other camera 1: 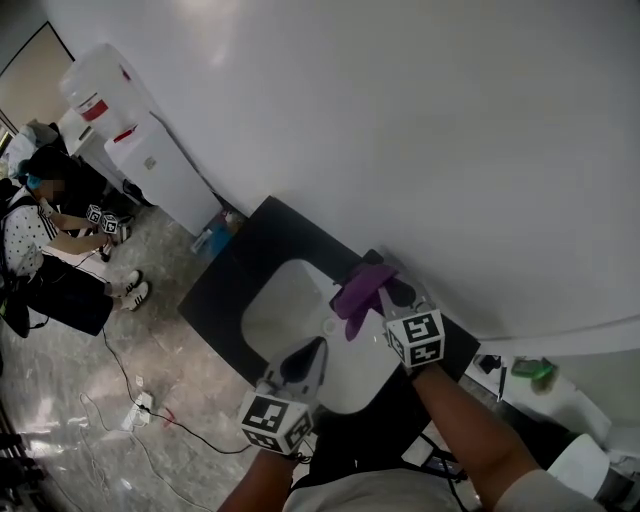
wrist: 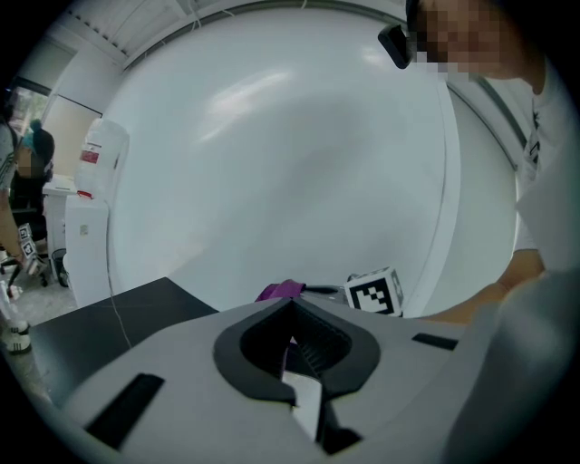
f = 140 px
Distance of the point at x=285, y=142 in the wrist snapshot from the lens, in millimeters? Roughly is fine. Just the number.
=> 339
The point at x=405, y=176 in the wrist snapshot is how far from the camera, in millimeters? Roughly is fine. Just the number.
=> 307
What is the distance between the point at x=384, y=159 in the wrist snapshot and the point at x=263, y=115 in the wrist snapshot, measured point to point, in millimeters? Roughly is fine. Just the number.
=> 379
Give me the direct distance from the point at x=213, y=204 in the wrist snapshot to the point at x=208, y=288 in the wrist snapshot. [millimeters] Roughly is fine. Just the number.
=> 276
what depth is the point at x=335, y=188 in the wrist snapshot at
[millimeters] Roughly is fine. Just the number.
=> 335
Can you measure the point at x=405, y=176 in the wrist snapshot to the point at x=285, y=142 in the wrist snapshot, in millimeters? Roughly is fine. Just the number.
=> 356
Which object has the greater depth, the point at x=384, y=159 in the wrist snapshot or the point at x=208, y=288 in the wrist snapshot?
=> point at x=208, y=288 in the wrist snapshot
